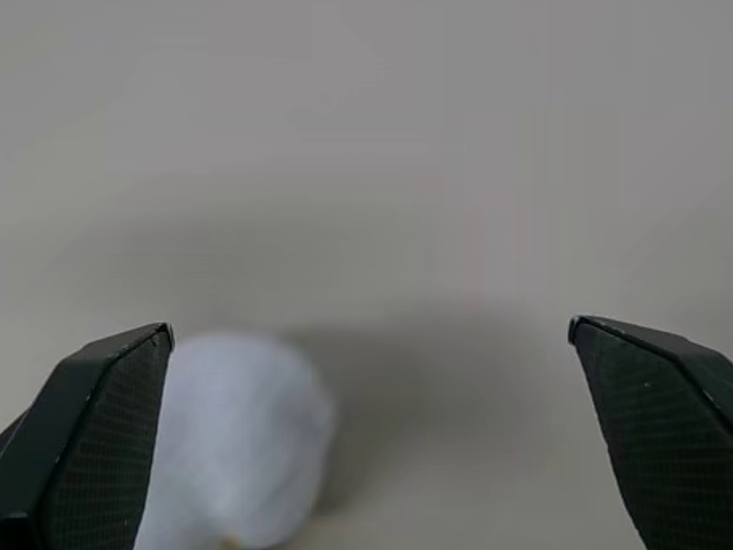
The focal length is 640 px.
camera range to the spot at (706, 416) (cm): 7.5
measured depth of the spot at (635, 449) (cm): 9.0
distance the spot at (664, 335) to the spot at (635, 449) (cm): 1.7
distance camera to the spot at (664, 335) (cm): 9.3
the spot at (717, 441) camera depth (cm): 7.3
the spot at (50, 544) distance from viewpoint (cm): 5.8
